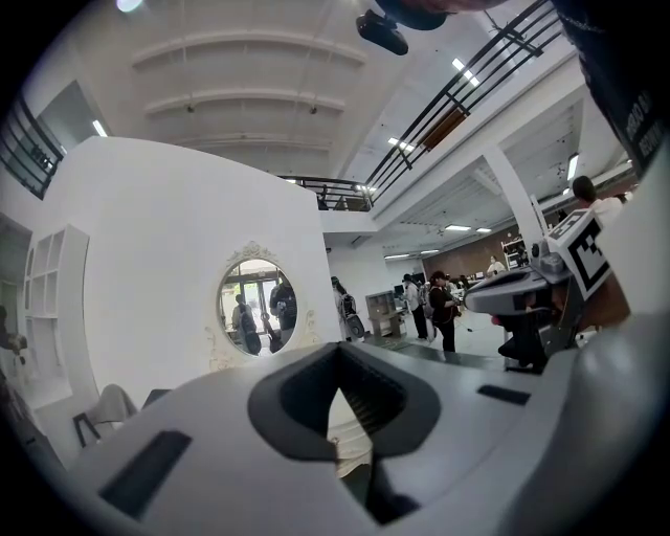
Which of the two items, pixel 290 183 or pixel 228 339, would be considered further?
pixel 290 183

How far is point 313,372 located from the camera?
0.263ft

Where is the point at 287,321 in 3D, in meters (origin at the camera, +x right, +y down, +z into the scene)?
(-0.283, 0.321, 0.881)

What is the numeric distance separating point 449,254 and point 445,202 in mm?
3231

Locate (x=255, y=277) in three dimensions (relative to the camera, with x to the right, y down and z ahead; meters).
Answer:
(-0.472, 0.062, 0.879)

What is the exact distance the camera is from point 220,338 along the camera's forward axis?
696mm

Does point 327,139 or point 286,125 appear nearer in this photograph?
point 286,125

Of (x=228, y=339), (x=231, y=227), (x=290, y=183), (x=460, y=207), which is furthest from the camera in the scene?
(x=460, y=207)

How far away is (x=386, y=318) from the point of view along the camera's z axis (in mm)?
3870

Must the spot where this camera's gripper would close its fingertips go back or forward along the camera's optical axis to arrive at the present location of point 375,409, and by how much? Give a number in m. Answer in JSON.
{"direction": "back", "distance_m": 0.043}

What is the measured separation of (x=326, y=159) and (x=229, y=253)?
5.322 m

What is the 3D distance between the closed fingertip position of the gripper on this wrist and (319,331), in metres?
0.895

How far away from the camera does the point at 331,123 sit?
3.447 metres

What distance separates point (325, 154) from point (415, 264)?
486.9 cm

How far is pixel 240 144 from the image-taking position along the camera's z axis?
344.0 cm

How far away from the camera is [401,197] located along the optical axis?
2.647 metres

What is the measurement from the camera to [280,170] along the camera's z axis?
182.49 inches

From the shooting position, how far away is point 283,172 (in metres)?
4.732

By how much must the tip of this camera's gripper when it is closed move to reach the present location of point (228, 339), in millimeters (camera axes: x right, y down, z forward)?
(-593, 344, 616)

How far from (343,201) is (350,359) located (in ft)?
11.784

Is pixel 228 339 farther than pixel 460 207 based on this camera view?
No

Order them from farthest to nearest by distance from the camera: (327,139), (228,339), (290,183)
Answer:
(327,139), (290,183), (228,339)

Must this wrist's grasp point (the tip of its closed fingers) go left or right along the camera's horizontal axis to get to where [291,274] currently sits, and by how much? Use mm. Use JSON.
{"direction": "left", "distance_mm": 270}

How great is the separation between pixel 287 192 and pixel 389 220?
7.989ft

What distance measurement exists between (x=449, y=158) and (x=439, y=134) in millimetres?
939

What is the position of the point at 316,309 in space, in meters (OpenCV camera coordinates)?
(-0.117, 0.260, 0.957)

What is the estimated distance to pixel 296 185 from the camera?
44.12 inches
